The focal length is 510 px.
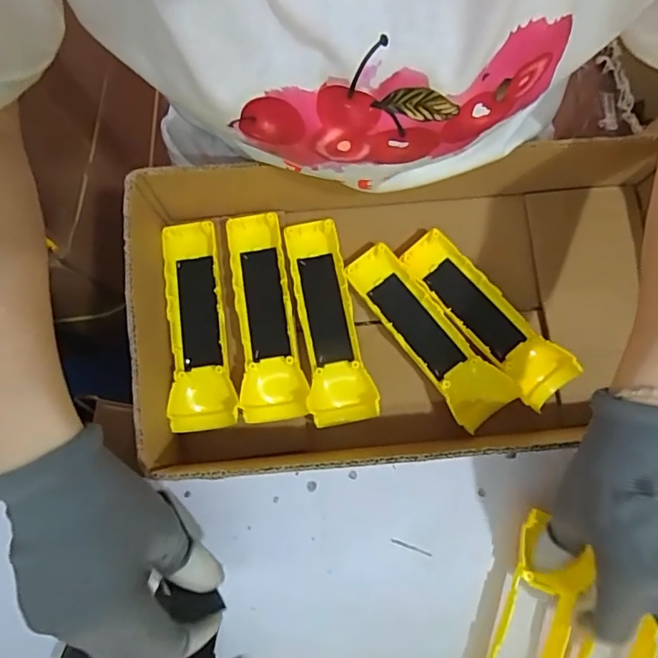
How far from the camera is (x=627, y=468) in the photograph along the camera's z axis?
275 mm

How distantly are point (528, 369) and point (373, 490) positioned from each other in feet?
0.535

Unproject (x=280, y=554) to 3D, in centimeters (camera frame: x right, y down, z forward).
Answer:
(-3.3, 15.4, 35.1)

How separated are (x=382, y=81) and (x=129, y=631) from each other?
0.299 metres

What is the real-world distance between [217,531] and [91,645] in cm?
11.0

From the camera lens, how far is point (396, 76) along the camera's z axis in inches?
9.72

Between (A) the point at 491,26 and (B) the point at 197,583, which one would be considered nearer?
(A) the point at 491,26

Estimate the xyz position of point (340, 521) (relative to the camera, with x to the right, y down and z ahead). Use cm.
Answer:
(0.8, 13.4, 35.8)

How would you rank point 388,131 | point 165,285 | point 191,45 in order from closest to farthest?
point 191,45 → point 388,131 → point 165,285

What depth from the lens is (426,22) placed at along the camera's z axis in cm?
23.1

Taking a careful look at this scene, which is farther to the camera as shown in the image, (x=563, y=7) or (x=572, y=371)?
(x=572, y=371)

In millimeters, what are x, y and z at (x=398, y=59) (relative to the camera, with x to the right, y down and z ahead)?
(33, -126, 240)

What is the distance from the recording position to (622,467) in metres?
0.276

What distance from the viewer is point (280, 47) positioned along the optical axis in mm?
252

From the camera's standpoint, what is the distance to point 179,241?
416 millimetres

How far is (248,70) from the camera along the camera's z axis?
260mm

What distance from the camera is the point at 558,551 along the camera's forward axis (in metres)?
0.320

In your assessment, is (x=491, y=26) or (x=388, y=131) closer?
(x=491, y=26)

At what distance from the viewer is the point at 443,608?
34.6 centimetres

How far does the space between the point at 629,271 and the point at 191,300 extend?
0.370 m

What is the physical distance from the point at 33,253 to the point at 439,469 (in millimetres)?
299

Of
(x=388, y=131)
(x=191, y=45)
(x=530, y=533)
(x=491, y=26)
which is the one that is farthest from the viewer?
(x=530, y=533)

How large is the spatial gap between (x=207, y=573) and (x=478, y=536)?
18.4cm
